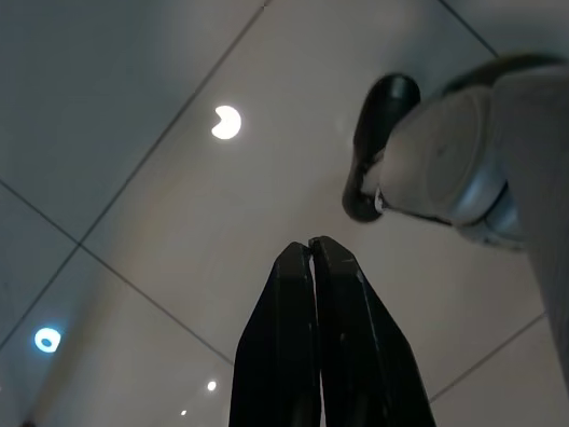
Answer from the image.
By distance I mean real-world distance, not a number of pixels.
The Euclidean distance from the spot at (304, 3) to the spot at (488, 229) measures 42.7cm.
The segment joining the spot at (233, 55) and the spot at (463, 91) has a length of 39.0cm.
The distance separating the spot at (461, 24) and the spot at (327, 407) is roughly 58.3cm.
The spot at (304, 3) lies at roughly 53.8cm from the camera.
In terms of distance to the camera, between the spot at (327, 407) and the spot at (463, 91) the larger belongs to the spot at (463, 91).
Ranking the spot at (488, 229) and the spot at (461, 24) by depth, the farther comes out as the spot at (461, 24).
From the viewpoint of this photo, the spot at (348, 256) is 9.2cm away.
The depth at the spot at (233, 55) is 55.9cm.
